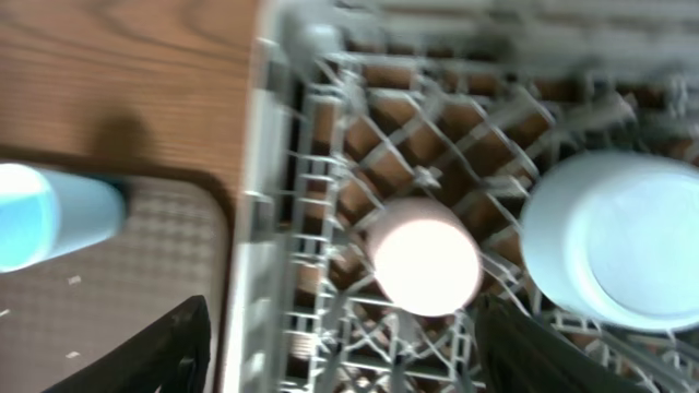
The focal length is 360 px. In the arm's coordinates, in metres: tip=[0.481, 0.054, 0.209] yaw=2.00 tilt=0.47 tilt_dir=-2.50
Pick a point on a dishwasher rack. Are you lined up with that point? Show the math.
Dishwasher rack: at (433, 102)
Spot straight below the gripper: (368, 254)
Gap right in the image ≈ 0.048 m
Gap up in the image ≈ 0.118 m
Image right, in the arm's axes = (cos(yaw), sin(yaw)) = (cos(2.00), sin(2.00)) = (-0.416, 0.909)
Image up, in the arm's axes = (-sin(yaw), cos(yaw)) = (-0.909, -0.416)
Move = gap right × image right + gap up × image up = 0.048 × (-0.416, 0.909) + 0.118 × (-0.909, -0.416) = (-0.127, -0.005) m
New position = tip + move = (0.481, 0.054) + (-0.127, -0.005) = (0.354, 0.049) m
Length of the move = √((-0.127)² + (-0.005)²) = 0.127 m
Lined up (within 0.02 m)? 0.127 ≥ 0.02, so no
